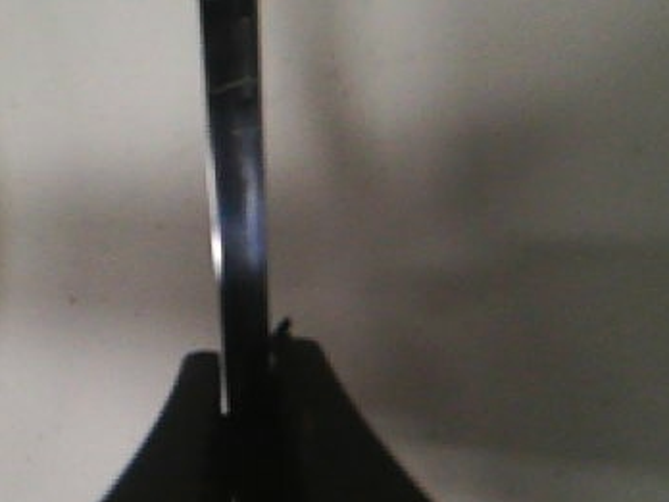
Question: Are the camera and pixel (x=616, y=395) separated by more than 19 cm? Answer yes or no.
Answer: no

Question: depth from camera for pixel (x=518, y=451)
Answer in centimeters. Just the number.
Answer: 13.9

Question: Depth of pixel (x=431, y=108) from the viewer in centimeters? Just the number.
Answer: 12.8

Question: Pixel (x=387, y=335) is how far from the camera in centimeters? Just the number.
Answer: 13.7

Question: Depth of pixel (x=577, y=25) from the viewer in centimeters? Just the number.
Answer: 12.3

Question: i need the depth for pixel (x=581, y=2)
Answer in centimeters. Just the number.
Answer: 12.2

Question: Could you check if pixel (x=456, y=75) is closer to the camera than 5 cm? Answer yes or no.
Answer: no

